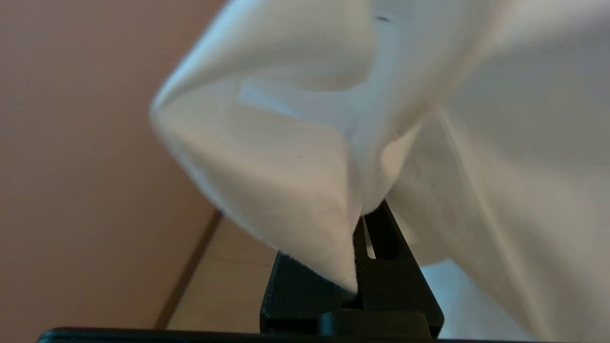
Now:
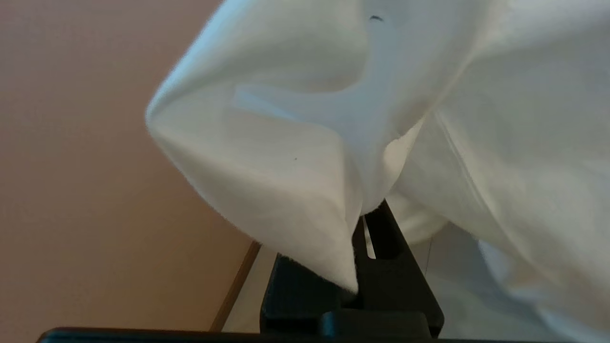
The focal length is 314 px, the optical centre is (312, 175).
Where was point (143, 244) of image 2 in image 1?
out of view
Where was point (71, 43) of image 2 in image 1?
out of view
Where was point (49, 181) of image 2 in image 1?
out of view
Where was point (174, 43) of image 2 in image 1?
[40, 109]
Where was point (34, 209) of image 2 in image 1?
out of view
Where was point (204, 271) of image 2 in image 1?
out of view
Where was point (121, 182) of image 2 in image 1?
out of view
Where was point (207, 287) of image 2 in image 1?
out of view
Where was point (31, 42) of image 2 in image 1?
out of view
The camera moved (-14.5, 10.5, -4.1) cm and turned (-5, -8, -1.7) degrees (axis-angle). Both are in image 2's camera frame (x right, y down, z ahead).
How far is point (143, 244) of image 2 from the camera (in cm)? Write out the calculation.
Same point in image 1: out of view, so can't triangulate
Depth ~ 72.0 cm
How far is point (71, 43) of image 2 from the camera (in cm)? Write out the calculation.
Same point in image 1: out of view, so can't triangulate
Depth ~ 57.3 cm
